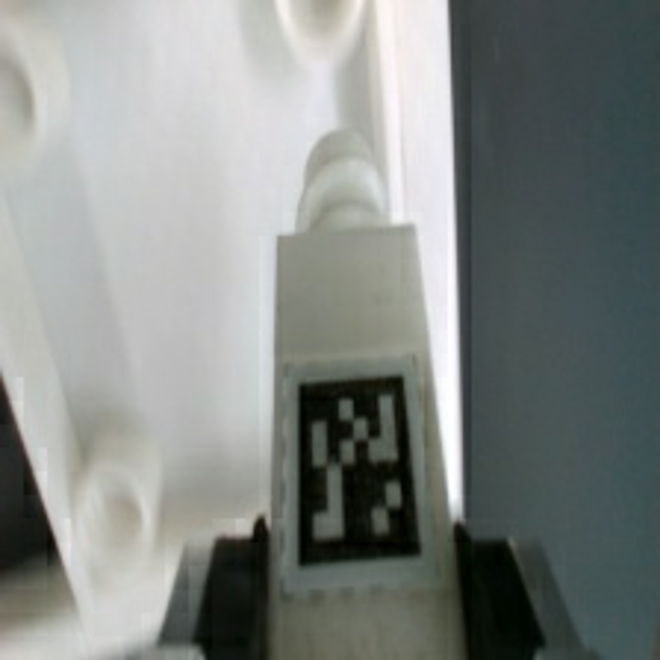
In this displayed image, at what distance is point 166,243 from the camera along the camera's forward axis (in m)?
0.21

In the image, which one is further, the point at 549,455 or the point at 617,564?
the point at 617,564

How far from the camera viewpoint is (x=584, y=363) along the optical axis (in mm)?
269

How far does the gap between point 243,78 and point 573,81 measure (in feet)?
0.51

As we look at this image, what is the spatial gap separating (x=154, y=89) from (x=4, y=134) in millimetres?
61

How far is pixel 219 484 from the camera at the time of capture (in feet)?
0.79

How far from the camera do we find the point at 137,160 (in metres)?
0.20

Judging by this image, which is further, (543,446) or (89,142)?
(543,446)

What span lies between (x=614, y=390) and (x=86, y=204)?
28.7 cm

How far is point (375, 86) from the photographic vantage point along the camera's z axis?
0.599 feet

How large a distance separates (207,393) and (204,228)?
0.05 metres

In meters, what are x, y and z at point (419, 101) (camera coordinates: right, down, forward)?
(0.034, -0.050, 0.184)

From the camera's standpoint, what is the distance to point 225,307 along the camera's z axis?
0.22 m

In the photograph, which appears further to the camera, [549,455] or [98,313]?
[549,455]

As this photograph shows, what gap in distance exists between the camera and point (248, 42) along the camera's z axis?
194mm

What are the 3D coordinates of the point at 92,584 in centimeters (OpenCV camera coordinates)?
(-11.5, 7.0, 22.3)

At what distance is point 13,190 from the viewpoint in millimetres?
195
